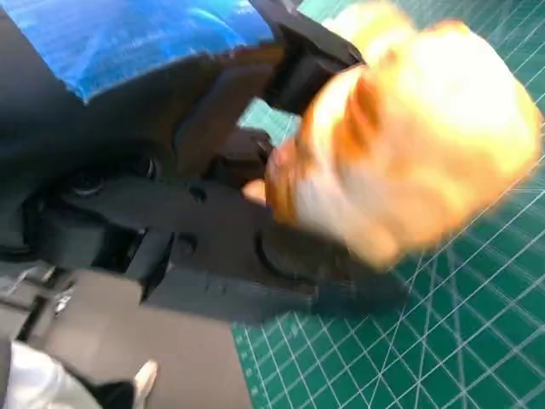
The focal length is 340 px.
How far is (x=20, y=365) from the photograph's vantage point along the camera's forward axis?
276 mm

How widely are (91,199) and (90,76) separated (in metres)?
0.021

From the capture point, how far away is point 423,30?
20.5 cm

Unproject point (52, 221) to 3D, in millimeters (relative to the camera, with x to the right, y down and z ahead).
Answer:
(-37, 2, 56)

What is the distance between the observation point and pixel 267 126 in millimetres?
288

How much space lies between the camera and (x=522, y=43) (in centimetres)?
14.8

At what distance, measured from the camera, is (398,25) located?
168 millimetres

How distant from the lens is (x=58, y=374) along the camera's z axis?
303 mm

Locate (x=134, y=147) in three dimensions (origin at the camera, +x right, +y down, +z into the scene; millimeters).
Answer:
(-26, -11, 63)

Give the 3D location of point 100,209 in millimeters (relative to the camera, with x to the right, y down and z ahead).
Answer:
(-31, 0, 60)

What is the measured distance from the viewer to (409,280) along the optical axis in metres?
0.126

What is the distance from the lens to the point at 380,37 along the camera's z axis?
0.533 ft

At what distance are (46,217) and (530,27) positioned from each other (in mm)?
198

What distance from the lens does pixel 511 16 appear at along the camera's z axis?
6.33 inches
